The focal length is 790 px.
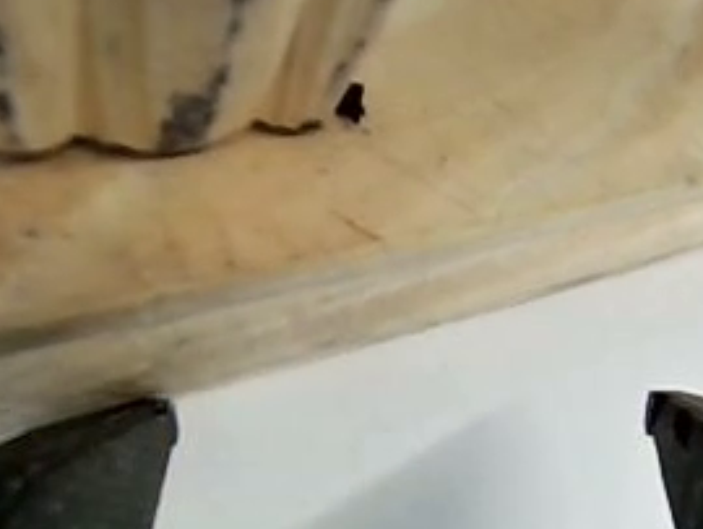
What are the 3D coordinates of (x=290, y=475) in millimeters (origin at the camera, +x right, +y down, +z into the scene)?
(-8, 29, 107)

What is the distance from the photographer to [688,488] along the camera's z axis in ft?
0.278

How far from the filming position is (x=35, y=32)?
0.076 m

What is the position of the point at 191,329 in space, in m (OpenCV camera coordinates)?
(-0.018, 0.008, 0.094)

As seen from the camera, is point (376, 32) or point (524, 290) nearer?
point (376, 32)

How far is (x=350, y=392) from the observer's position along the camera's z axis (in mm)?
119

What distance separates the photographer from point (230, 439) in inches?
4.32

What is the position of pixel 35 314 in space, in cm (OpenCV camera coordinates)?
(-3.1, 0.5, 8.2)

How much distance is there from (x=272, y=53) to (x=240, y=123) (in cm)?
1.2

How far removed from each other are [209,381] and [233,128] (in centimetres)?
3.5

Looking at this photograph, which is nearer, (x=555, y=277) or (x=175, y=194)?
(x=175, y=194)

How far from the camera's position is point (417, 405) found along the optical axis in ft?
0.396

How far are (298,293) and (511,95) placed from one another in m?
0.049

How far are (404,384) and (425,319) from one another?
0.011 meters

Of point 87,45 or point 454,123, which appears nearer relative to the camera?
point 87,45

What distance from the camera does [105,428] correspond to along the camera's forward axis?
8.2 cm

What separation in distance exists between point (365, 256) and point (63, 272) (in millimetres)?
34

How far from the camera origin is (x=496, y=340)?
0.131 metres

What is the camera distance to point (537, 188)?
0.114m

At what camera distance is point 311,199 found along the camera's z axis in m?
0.099
